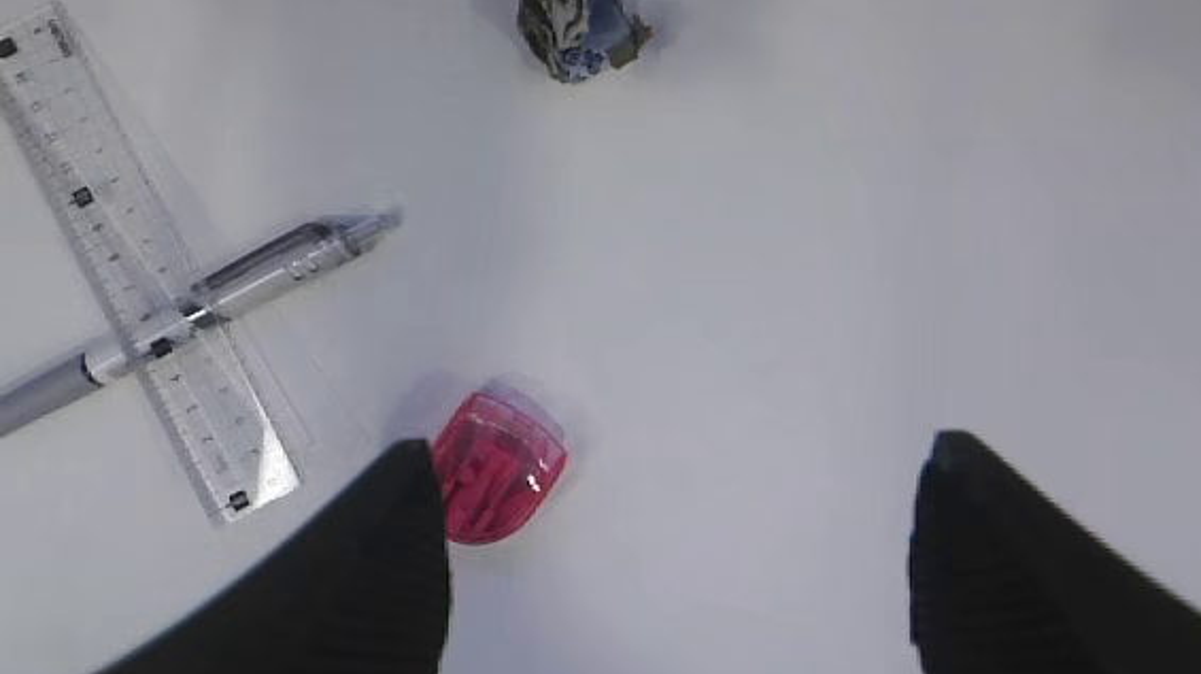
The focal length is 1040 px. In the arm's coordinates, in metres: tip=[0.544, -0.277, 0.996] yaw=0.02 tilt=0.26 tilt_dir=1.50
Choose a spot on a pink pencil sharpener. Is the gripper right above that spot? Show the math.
Pink pencil sharpener: at (500, 470)
Spot straight below the gripper: (643, 220)
Error right in the image ≈ -0.042 m
Error up in the image ≈ -0.072 m
Image right, in the arm's axes = (cos(yaw), sin(yaw)) = (cos(0.02), sin(0.02)) = (1.000, 0.020)
Image up, in the arm's axes = (-sin(yaw), cos(yaw)) = (-0.020, 1.000)
Move = error right × image right + error up × image up = -0.042 × (1.000, 0.020) + (-0.072) × (-0.020, 1.000) = (-0.041, -0.073) m
Target = tip + move = (0.544, -0.277) + (-0.041, -0.073) = (0.503, -0.350) m
Length of the move = √((-0.041)² + (-0.073)²) = 0.084 m
Lined up (within 0.02 m)? 0.084 ≥ 0.02, so no
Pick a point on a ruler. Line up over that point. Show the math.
Ruler: at (139, 264)
Spot straight below the gripper: (643, 220)
Error right in the image ≈ -0.149 m
Error up in the image ≈ -0.012 m
Image right, in the arm's axes = (cos(yaw), sin(yaw)) = (cos(0.02), sin(0.02)) = (1.000, 0.020)
Image up, in the arm's axes = (-sin(yaw), cos(yaw)) = (-0.020, 1.000)
Move = error right × image right + error up × image up = -0.149 × (1.000, 0.020) + (-0.012) × (-0.020, 1.000) = (-0.149, -0.015) m
Target = tip + move = (0.544, -0.277) + (-0.149, -0.015) = (0.395, -0.292) m
Length of the move = √((-0.149)² + (-0.015)²) = 0.150 m
Lined up before the move (within 0.02 m)? 0.150 ≥ 0.02, so no
